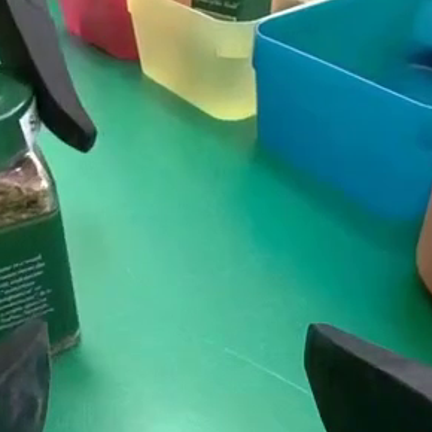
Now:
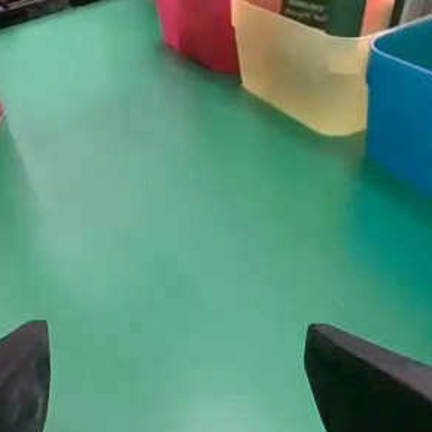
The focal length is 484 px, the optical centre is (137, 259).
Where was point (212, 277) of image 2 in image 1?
[109, 263]
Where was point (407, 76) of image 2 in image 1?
[288, 60]
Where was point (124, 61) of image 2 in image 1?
hidden
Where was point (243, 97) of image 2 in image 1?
[143, 83]
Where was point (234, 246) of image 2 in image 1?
[132, 231]
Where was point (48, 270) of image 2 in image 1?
out of view
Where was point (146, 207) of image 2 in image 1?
hidden
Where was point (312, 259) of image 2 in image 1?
[206, 241]
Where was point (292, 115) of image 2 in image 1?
[190, 100]
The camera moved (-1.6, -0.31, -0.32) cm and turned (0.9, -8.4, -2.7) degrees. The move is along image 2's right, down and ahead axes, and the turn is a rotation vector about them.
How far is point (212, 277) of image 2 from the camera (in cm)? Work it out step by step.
Match in image 1: (109, 263)
Lens distortion: small
Corrected for the turn = (109, 263) rotated by (-0.9, 8.4, 2.7) degrees = (180, 271)
Shift in x = 180 − 212 = -32 px
Pixels from centre = 180 − 137 = 43 px
Depth = (focal length × move right − pixels from centre × move ahead) ÷ shift = (484 × (-1.6) − 43 × (-0.32)) ÷ (-32) = (-774.4 − (-13.76)) ÷ (-32) = -760.64 ÷ (-32) = 23.8 cm
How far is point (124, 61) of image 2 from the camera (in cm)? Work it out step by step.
Match in image 1: hidden, so can't triangulate
Depth by eye ≈ 44.5 cm
